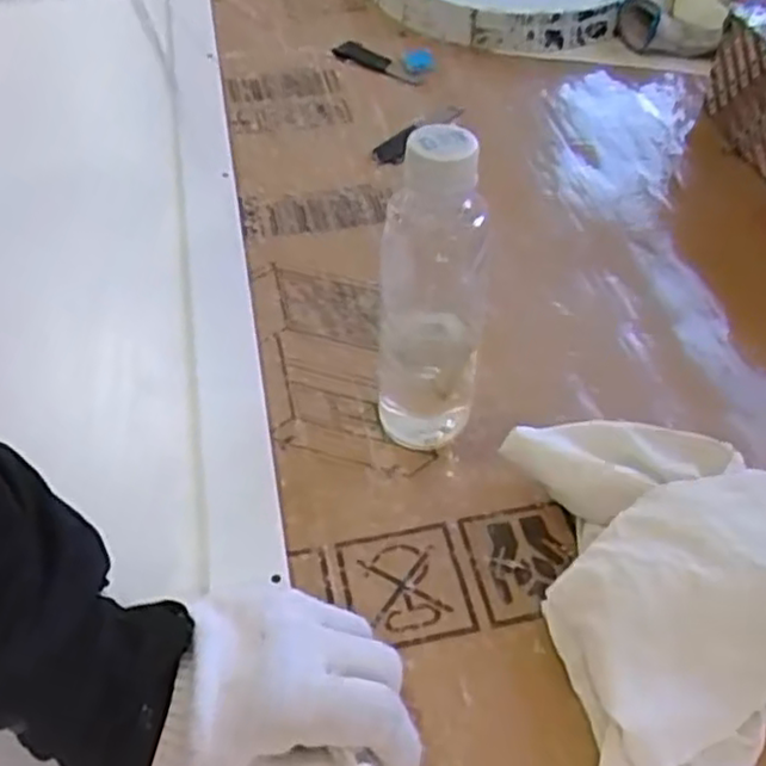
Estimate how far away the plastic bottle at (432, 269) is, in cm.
42.8
